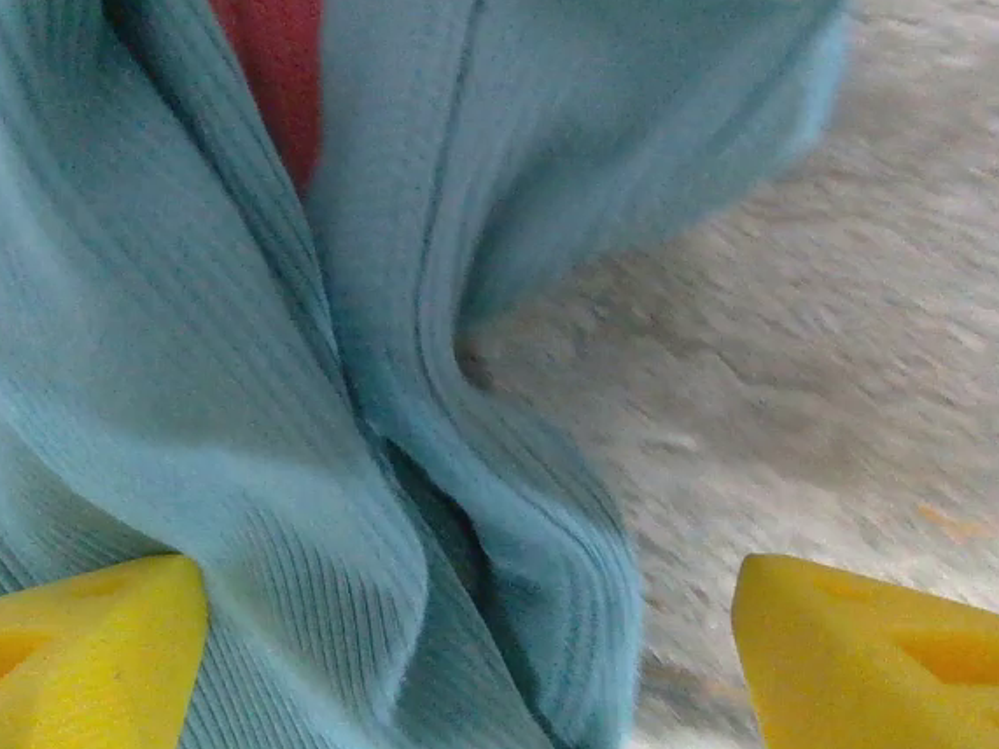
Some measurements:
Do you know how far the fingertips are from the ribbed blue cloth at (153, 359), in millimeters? 51 mm.
